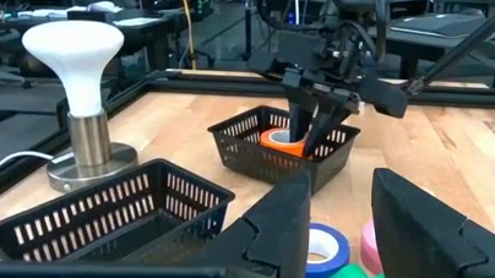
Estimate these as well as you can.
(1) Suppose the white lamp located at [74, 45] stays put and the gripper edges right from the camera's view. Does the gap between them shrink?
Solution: no
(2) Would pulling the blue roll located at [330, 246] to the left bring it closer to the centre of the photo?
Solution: yes
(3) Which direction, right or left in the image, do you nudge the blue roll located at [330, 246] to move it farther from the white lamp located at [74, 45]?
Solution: right
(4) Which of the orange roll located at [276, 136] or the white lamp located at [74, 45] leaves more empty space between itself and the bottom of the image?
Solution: the white lamp
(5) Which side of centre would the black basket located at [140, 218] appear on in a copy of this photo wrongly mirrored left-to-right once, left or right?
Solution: right
